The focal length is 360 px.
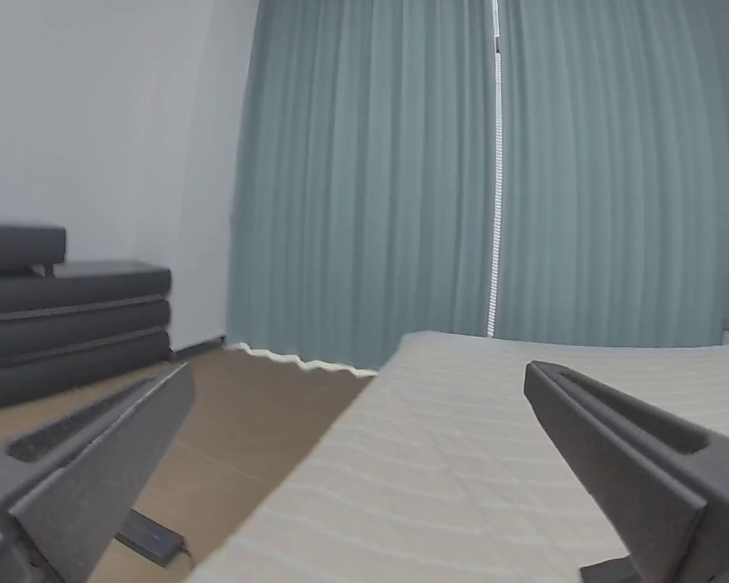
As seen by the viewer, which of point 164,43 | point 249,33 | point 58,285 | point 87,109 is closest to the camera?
point 58,285

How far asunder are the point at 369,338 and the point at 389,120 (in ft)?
4.029

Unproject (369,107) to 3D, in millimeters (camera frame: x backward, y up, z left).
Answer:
(-1872, 1034, -29)

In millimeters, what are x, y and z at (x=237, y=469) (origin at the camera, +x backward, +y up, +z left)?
(-1219, -639, 431)

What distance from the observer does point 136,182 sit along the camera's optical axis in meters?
1.905

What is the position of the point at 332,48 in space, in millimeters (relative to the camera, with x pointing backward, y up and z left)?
(-1890, 1483, 196)

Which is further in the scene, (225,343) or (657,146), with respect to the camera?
(225,343)

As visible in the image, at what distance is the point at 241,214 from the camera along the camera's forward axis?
2.243 m

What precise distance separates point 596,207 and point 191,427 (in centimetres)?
208.1

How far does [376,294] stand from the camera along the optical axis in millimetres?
2009

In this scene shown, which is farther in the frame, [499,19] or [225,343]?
[225,343]

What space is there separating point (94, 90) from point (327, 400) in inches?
81.82

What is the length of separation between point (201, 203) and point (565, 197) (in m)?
2.014

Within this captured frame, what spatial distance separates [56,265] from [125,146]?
0.882 meters

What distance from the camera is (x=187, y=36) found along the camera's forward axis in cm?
169.3

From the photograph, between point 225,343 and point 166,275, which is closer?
point 166,275

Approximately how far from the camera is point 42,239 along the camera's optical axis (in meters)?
1.192

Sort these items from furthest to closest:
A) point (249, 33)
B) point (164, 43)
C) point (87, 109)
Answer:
point (249, 33) → point (164, 43) → point (87, 109)

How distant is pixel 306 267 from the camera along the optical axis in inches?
83.87

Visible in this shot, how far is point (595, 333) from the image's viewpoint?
1686 millimetres

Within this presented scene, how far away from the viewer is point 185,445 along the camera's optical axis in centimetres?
127.7

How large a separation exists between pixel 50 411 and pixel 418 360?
59.41 inches

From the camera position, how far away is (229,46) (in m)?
1.858
